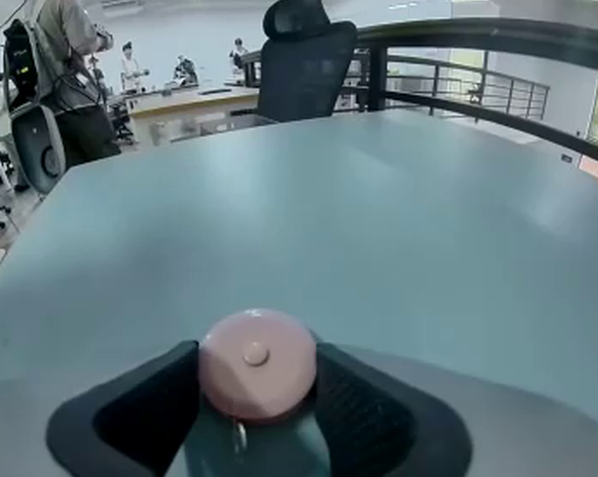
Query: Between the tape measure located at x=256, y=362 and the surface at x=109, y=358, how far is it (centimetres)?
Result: ~8.7 cm.
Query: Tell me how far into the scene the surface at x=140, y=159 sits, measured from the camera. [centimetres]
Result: ~36.3 cm.
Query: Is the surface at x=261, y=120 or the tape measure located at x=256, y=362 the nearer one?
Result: The tape measure located at x=256, y=362.
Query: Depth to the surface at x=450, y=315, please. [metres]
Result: ~0.146 m.
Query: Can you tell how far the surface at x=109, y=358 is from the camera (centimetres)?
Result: ~11.1 cm.
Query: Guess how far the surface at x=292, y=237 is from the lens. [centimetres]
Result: ~20.5 cm.
